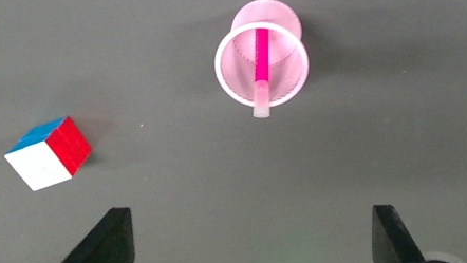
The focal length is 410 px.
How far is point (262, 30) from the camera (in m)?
0.44
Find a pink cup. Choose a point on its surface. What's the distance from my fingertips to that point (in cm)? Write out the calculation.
Where the fingertips would meet: pixel (254, 233), depth ≈ 16.4 cm
Pink cup: pixel (240, 76), depth ≈ 44.4 cm
Ahead = object depth - fingertip depth = 44.4 - 16.4 = 28.0 cm
Right of the fingertips ≈ -3.3 cm
Down from the fingertips ≈ -6.4 cm
Distance = √(ahead² + right² + down²) = √(28.0² + (-3.3)² + (-6.4)²) = 28.9 cm
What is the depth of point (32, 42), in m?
0.49
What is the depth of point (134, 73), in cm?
51.1
